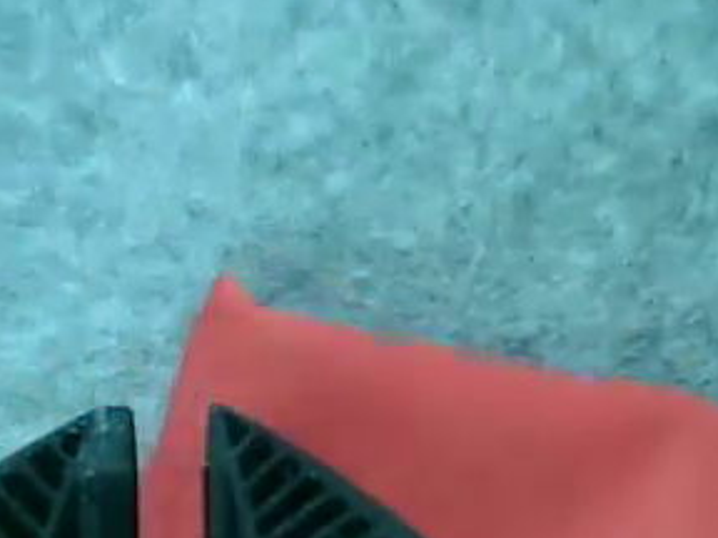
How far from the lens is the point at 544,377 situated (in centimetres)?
15.2

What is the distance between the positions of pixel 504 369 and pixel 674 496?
0.03m

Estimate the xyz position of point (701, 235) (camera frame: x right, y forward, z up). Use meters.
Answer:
(0.043, 0.153, 0.004)

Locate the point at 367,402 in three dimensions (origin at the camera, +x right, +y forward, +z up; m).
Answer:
(0.001, 0.146, -0.017)

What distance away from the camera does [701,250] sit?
0.15 m

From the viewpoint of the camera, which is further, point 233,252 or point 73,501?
point 233,252

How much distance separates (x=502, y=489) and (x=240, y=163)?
0.179ft

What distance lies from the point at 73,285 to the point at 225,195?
2.2 centimetres

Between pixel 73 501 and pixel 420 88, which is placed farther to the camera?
pixel 420 88

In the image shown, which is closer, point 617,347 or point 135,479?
point 135,479

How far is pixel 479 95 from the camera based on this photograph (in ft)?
0.47

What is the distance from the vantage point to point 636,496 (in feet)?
0.51

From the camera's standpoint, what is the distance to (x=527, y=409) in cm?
15.1

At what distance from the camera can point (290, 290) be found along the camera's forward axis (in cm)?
14.4

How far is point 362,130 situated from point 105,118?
0.03 meters

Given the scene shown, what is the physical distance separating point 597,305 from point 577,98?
27 millimetres

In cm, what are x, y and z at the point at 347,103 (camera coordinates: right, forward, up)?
(-0.1, 13.9, 2.0)

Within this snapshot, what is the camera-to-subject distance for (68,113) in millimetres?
132

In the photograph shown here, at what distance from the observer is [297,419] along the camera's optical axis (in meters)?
0.14

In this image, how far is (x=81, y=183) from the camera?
0.442 ft

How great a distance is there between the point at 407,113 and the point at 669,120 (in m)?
0.03
